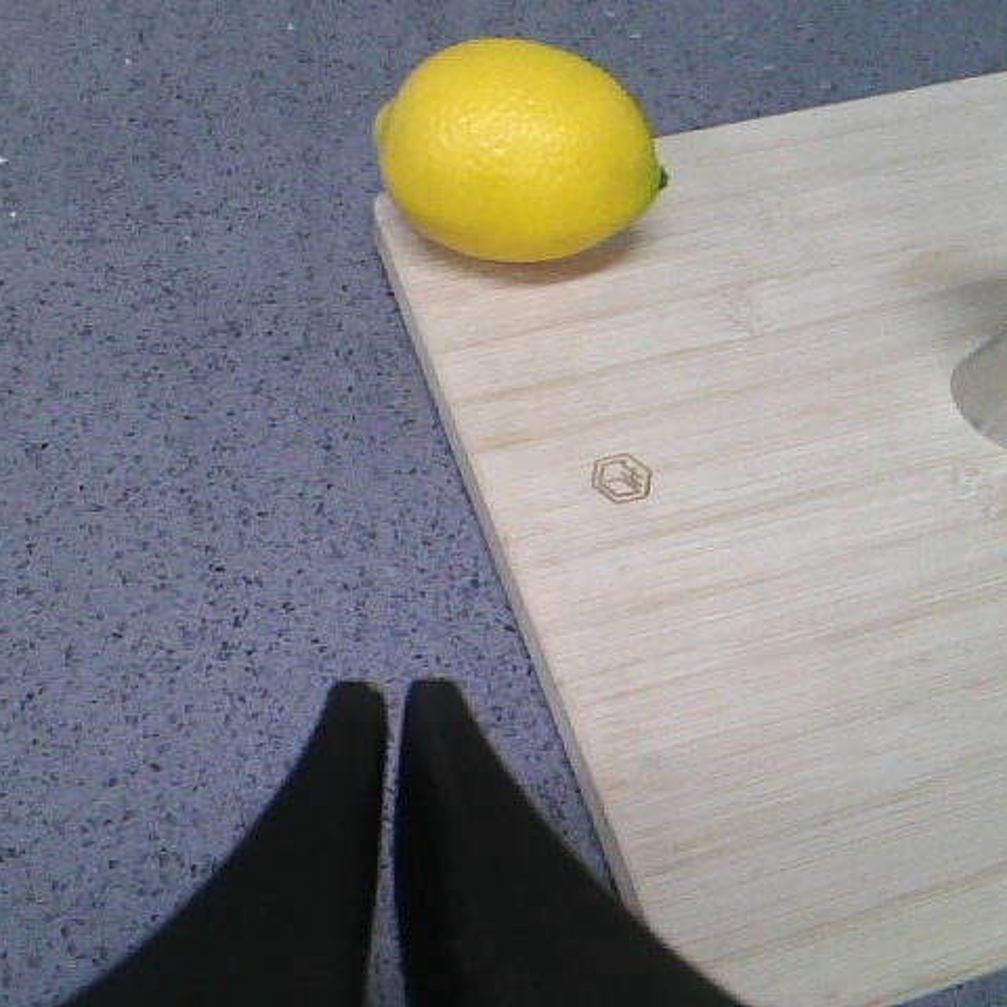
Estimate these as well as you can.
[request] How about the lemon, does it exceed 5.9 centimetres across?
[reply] Yes.
